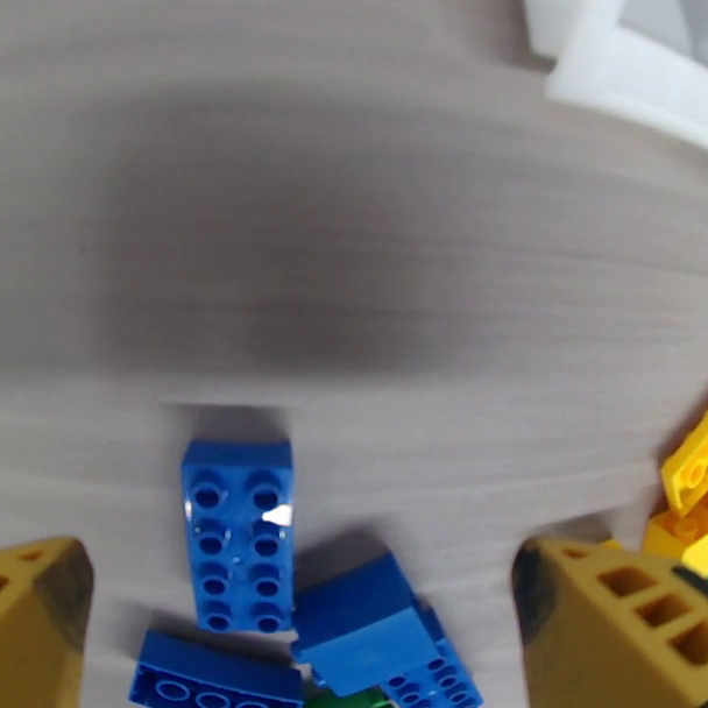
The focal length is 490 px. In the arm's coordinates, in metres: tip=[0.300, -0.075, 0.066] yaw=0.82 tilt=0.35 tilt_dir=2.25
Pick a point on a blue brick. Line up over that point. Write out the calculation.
Blue brick: at (235, 482)
Going straight down, the gripper lands at: (290, 495)
Gap right in the image ≈ -0.015 m
Gap up in the image ≈ 0.003 m
Image right, in the arm's axes = (cos(yaw), sin(yaw)) = (cos(0.82), sin(0.82)) = (0.682, 0.731)
Image up, in the arm's axes = (-sin(yaw), cos(yaw)) = (-0.731, 0.682)
Move = gap right * image right + gap up * image up = -0.015 * (0.682, 0.731) + 0.003 * (-0.731, 0.682) = (-0.012, -0.009) m
Goal = tip + move = (0.300, -0.075) + (-0.012, -0.009) = (0.288, -0.084) m
Length of the move = sqrt((-0.012)^2 + (-0.009)^2) = 0.015 m
Lined up before moving (within 0.02 m)? 0.015 < 0.02, so yes
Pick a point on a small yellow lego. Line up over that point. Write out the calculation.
Small yellow lego: at (682, 475)
Going straight down, the gripper lands at: (290, 495)
Gap right in the image ≈ 0.171 m
Gap up in the image ≈ -0.018 m, ignoring height (the point only appears above the landing spot because of the viewpoint)
Image right, in the arm's axes = (cos(yaw), sin(yaw)) = (cos(0.82), sin(0.82)) = (0.682, 0.731)
Image up, in the arm's axes = (-sin(yaw), cos(yaw)) = (-0.731, 0.682)
Move = gap right * image right + gap up * image up = 0.171 * (0.682, 0.731) + (-0.018) * (-0.731, 0.682) = (0.130, 0.113) m
Goal = tip + move = (0.300, -0.075) + (0.130, 0.113) = (0.430, 0.038) m
Length of the move = sqrt(0.130^2 + 0.113^2) = 0.172 m
Lined up before moving (within 0.02 m)? 0.172 >= 0.02, so no
